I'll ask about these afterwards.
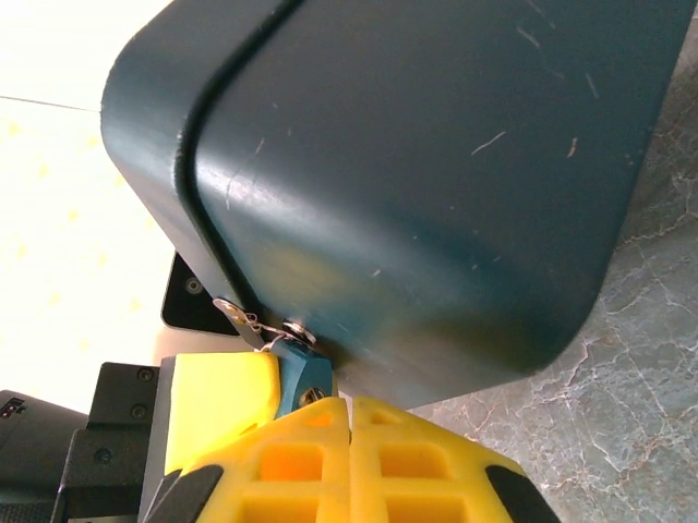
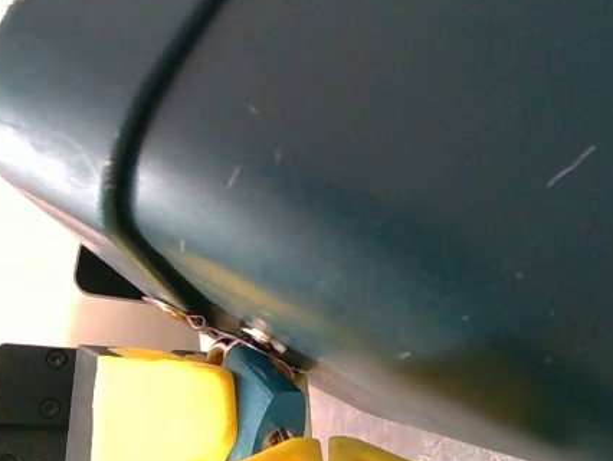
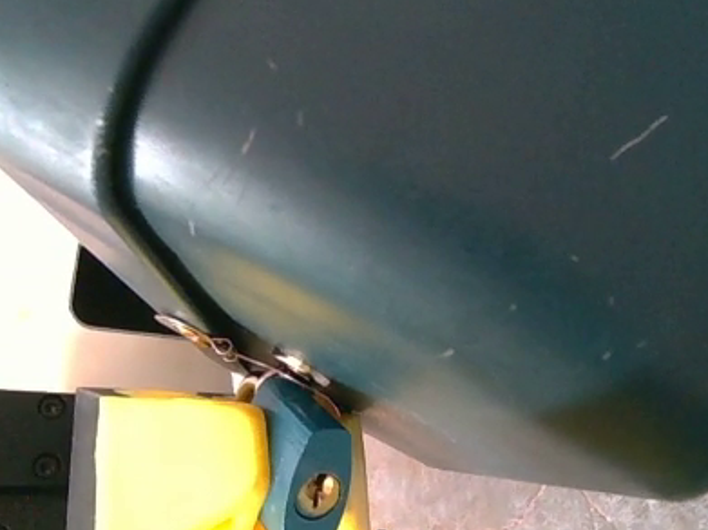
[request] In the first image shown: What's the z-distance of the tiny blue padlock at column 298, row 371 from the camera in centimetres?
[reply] around 11 cm
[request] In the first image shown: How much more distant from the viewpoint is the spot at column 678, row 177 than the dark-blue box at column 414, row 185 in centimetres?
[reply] around 7 cm
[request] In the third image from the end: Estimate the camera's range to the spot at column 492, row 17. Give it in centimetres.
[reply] around 6 cm
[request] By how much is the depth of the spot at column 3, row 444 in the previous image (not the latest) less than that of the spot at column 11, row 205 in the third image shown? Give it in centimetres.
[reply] 60 cm
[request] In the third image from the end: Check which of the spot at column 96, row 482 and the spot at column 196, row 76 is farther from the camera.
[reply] the spot at column 96, row 482
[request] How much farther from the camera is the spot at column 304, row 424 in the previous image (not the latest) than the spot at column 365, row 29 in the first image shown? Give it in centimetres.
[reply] 6 cm
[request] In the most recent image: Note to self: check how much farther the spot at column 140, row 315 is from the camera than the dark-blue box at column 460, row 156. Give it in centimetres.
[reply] around 15 cm
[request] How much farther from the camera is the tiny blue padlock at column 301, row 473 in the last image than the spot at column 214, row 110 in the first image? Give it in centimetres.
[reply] 6 cm
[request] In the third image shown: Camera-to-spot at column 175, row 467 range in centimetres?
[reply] around 12 cm
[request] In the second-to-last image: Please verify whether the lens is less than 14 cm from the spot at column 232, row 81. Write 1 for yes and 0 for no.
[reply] 1
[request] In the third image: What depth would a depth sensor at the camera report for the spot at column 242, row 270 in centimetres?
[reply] around 7 cm
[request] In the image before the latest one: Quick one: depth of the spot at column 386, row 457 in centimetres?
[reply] around 8 cm
